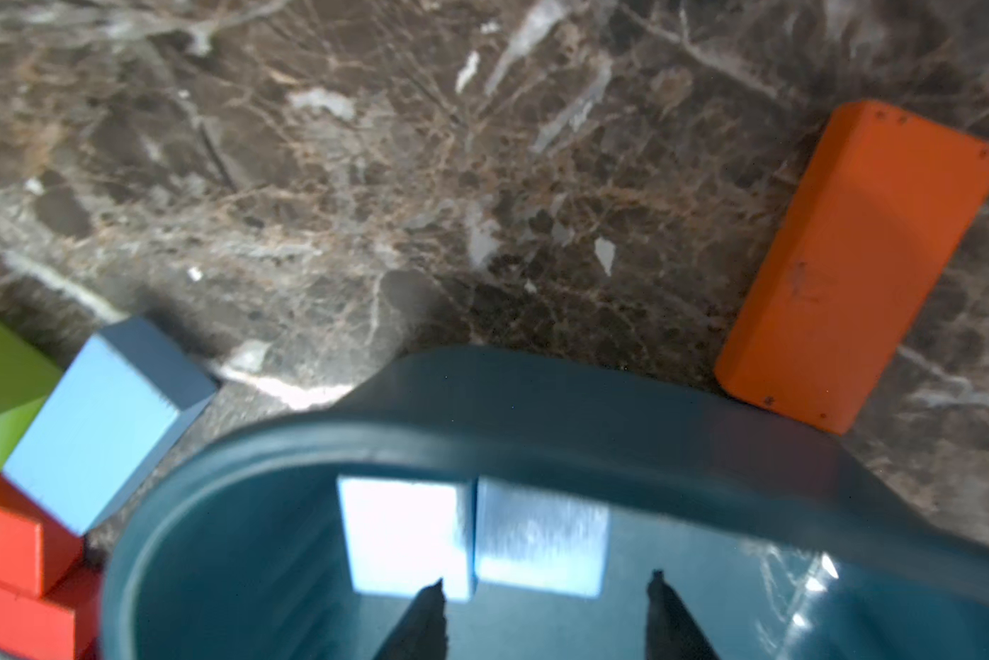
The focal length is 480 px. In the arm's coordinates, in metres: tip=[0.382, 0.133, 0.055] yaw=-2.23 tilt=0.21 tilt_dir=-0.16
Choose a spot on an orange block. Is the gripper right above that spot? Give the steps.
Orange block: at (857, 261)
Spot straight below the gripper: (546, 566)
Offset right in the picture ≈ 0.063 m
Offset up in the picture ≈ 0.063 m
Picture right, in the arm's axes = (cos(yaw), sin(yaw)) = (cos(-2.23), sin(-2.23)) = (-0.612, -0.790)
Picture up, in the arm's axes = (-sin(yaw), cos(yaw)) = (0.790, -0.612)
Move = offset right × picture right + offset up × picture up = 0.063 × (-0.612, -0.790) + 0.063 × (0.790, -0.612) = (0.011, -0.088) m
Target = tip + move = (0.382, 0.133) + (0.011, -0.088) = (0.393, 0.045) m
Distance to move = √(0.011² + (-0.088)²) = 0.089 m
Lined up (within 0.02 m)? 0.089 ≥ 0.02, so no
